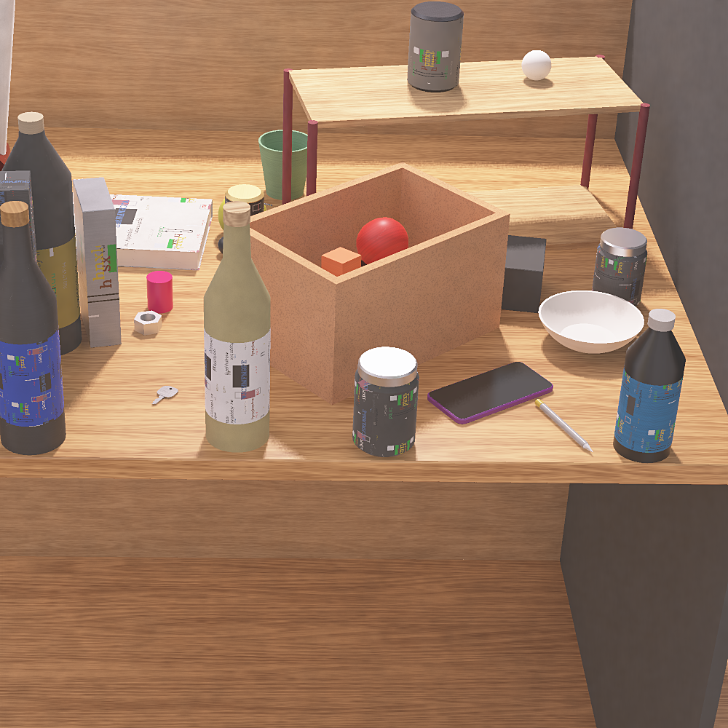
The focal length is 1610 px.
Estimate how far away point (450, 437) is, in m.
1.933
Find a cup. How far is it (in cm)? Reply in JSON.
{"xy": [275, 162], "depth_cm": 242.4}
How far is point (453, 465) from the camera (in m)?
1.892
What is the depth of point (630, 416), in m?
1.880
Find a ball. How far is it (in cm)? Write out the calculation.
Pixel: (536, 65)
Opposite edges: (522, 65), (551, 65)
Span in the image = 551 - 522 = 29 px
True span ≈ 4.1 cm
Distance = focal length · true span / span in the image = 1610 · 4.1 / 29 = 227.6 cm
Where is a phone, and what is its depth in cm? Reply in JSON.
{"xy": [489, 392], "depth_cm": 200.6}
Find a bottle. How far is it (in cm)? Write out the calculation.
Pixel: (236, 343)
Opposite edges: (204, 326), (269, 326)
Span in the image = 269 - 204 = 65 px
True span ≈ 7.4 cm
Distance = focal length · true span / span in the image = 1610 · 7.4 / 65 = 183.3 cm
